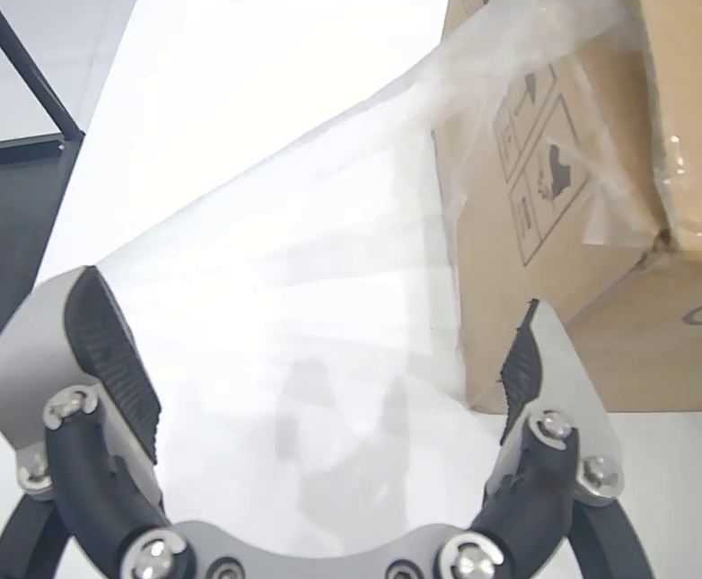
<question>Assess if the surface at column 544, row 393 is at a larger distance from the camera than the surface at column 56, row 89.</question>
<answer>no</answer>
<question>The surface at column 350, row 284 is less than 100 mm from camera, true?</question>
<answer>no</answer>
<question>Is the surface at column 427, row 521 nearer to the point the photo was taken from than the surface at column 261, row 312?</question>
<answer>yes</answer>
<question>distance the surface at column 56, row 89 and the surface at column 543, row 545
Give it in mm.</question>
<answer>1632</answer>
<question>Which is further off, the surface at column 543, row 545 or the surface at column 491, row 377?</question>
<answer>surface at column 491, row 377</answer>
